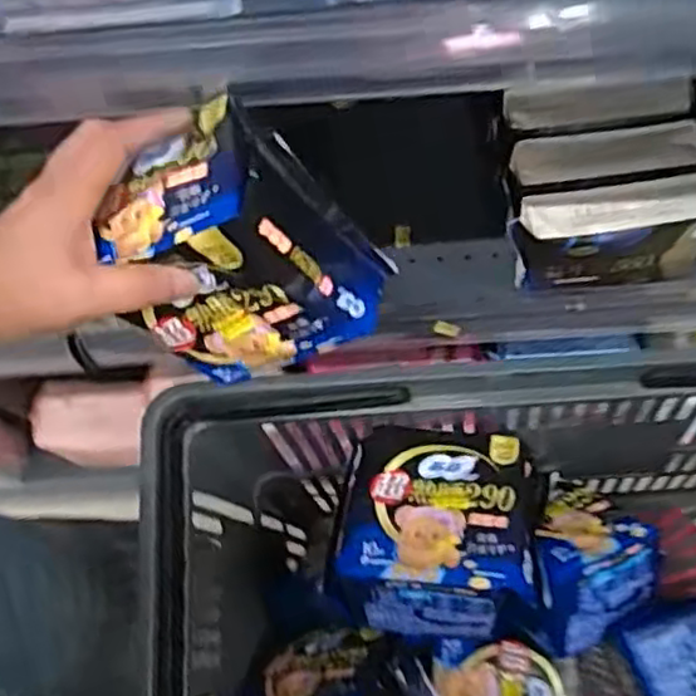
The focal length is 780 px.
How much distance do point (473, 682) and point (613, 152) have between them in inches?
16.73

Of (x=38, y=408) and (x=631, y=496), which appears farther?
(x=38, y=408)

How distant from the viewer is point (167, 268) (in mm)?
415

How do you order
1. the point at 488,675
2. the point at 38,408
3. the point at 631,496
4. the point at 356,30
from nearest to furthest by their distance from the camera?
the point at 356,30, the point at 488,675, the point at 631,496, the point at 38,408

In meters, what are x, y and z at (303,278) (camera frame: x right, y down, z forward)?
(-0.019, -0.032, 0.414)

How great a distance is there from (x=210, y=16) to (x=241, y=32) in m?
0.015

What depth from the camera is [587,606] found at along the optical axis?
0.514 m

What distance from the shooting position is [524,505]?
47.6 centimetres

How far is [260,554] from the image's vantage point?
2.089ft

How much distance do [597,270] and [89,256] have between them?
401 mm

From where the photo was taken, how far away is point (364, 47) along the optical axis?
41.0cm

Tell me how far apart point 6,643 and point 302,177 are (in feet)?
1.011

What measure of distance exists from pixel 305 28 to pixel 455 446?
9.80 inches

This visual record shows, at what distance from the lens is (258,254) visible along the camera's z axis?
399mm

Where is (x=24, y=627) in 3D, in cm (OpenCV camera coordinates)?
(-18.8, 16.9, 47.2)

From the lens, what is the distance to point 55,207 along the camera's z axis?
1.344 ft

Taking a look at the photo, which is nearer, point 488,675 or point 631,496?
point 488,675

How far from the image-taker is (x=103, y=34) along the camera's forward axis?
1.369ft

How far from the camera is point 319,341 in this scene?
0.454 metres

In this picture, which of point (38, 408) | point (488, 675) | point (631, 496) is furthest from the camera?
point (38, 408)

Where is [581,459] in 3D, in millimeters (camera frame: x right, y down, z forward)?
(191, 91, 604)

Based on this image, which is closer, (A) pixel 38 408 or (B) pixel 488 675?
(B) pixel 488 675

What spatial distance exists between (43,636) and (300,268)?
0.273m
